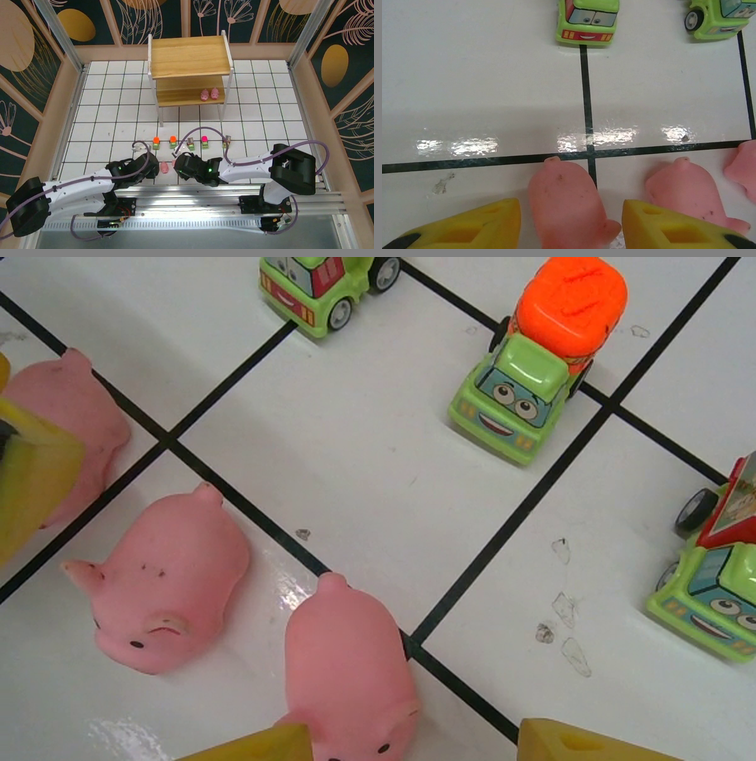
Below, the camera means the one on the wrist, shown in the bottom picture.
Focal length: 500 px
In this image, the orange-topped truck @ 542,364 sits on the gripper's right.
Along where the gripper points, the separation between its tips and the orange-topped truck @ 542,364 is 7.0 centimeters.
